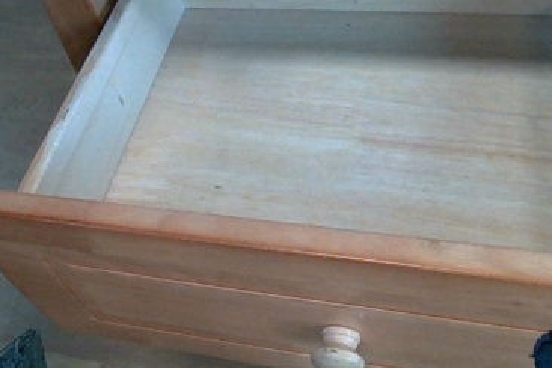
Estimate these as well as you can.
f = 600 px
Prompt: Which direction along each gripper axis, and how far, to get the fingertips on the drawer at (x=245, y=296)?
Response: left: 0.001 m, then down: 0.103 m, then forward: 0.145 m

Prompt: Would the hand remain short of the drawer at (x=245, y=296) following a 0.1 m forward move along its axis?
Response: yes

